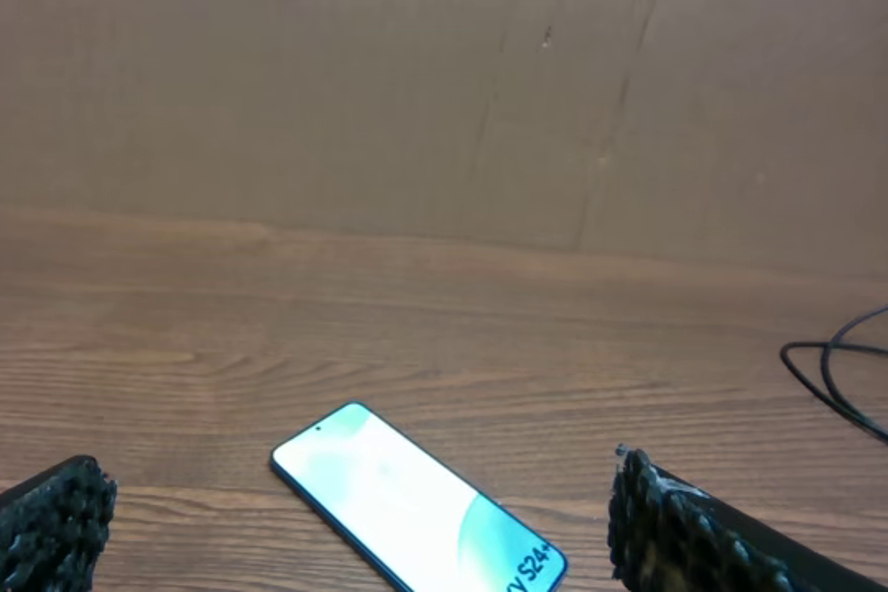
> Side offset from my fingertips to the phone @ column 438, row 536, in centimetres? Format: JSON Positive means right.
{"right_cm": 3.7}
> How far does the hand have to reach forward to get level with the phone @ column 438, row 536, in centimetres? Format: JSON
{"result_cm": 12.2}
